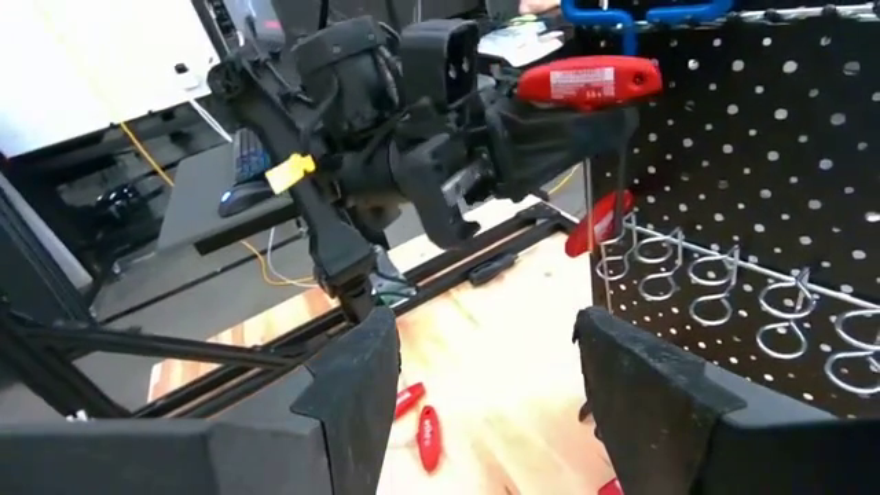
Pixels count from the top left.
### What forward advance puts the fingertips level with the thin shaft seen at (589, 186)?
28.0 centimetres.

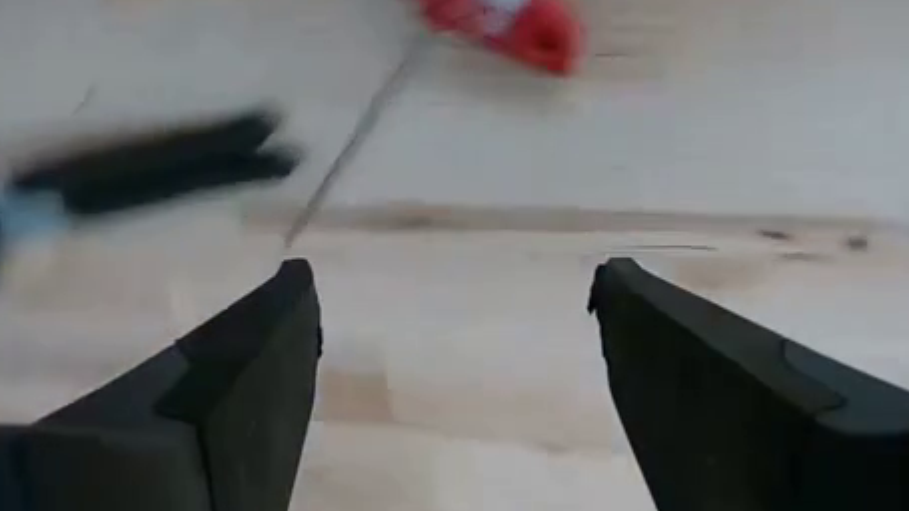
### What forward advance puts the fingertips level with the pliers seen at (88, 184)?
12.4 centimetres.

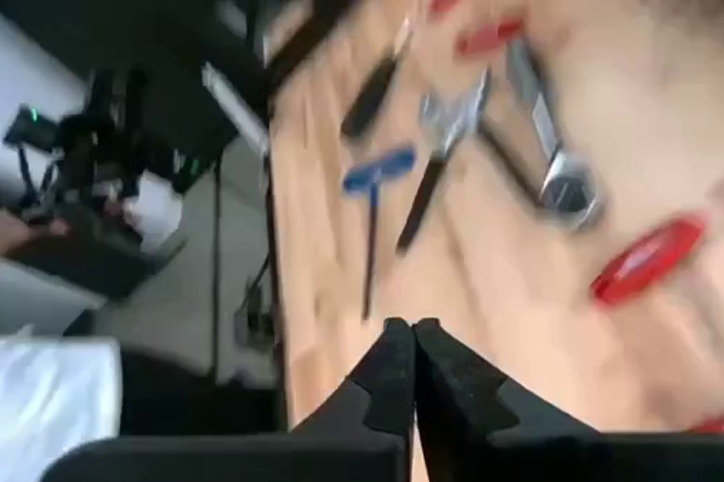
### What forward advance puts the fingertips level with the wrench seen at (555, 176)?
24.4 centimetres.

